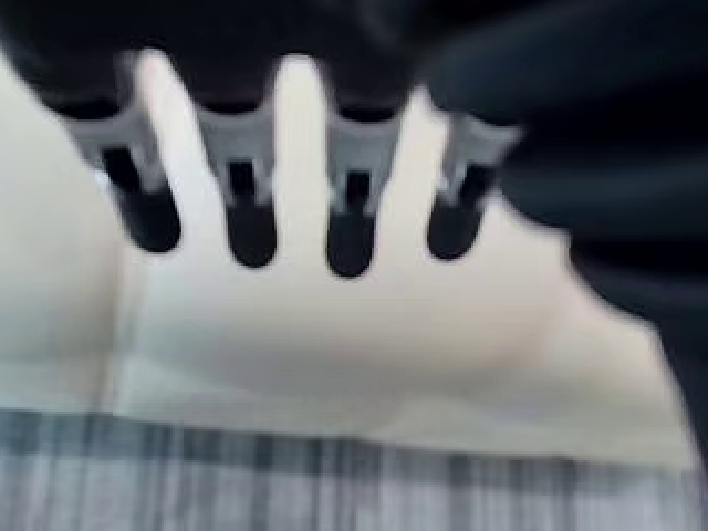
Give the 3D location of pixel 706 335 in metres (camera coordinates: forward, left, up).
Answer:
(0.064, -0.033, -0.007)

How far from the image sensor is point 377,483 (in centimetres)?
64.7

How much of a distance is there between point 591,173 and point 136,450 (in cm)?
58.7

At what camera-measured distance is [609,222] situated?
0.065 m

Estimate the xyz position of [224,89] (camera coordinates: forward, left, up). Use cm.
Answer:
(9.8, 1.8, 2.4)

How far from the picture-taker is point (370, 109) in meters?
0.129

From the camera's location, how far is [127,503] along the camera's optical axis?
0.563 m

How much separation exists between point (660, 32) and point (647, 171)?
0.011 m

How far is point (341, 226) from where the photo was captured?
17.9 centimetres

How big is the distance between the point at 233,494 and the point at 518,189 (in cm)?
58.3

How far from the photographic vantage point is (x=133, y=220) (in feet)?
0.491

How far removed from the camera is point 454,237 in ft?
0.582

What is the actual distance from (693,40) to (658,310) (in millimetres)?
25

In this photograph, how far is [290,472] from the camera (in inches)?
24.48

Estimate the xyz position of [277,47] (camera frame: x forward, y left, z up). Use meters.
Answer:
(0.082, 0.009, 0.024)

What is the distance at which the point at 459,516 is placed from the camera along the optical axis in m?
0.662
